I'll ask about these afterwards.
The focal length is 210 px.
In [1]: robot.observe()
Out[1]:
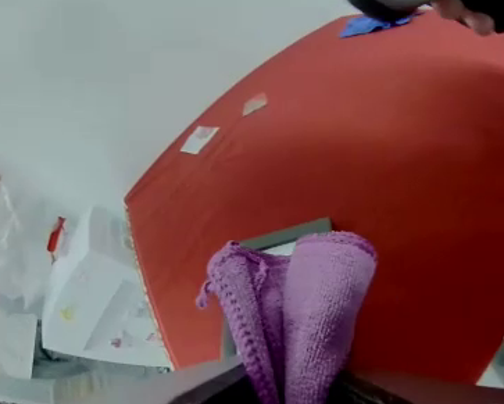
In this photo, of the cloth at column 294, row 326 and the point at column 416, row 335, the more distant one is the point at column 416, row 335.
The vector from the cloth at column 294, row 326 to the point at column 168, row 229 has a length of 0.336 m.
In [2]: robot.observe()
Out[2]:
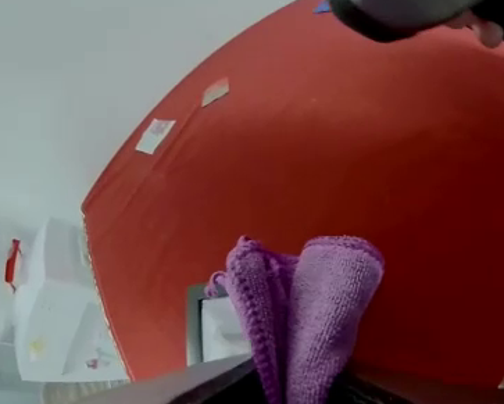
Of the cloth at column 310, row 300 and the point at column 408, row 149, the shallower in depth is the cloth at column 310, row 300.
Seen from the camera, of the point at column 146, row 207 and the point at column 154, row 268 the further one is the point at column 146, row 207.
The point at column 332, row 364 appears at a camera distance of 0.060 m.
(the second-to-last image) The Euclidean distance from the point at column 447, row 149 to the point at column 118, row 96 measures 0.738 m.
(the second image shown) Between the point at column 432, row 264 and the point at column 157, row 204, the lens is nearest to the point at column 432, row 264.
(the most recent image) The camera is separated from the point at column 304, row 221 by 0.173 m.
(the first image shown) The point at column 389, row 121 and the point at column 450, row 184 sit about 0.126 m from each other.
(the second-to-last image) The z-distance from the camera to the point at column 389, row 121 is 0.237 m.
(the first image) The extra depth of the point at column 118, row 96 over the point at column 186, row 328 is 0.346 m.
